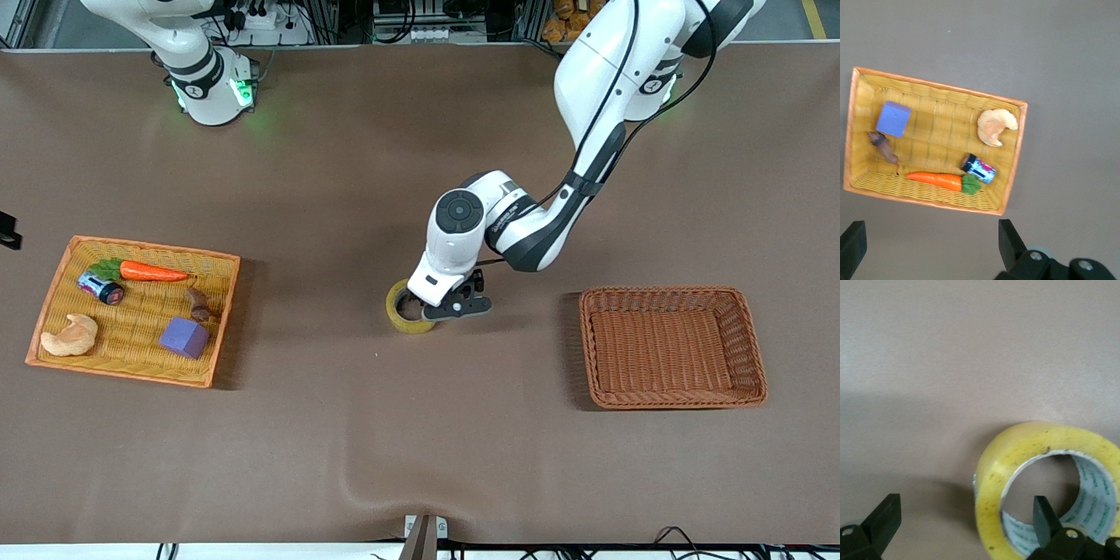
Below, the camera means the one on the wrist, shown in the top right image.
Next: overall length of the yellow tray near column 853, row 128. The estimated length of the yellow tray near column 853, row 128 is 0.396m.
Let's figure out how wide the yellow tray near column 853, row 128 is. The estimated width of the yellow tray near column 853, row 128 is 0.283m.
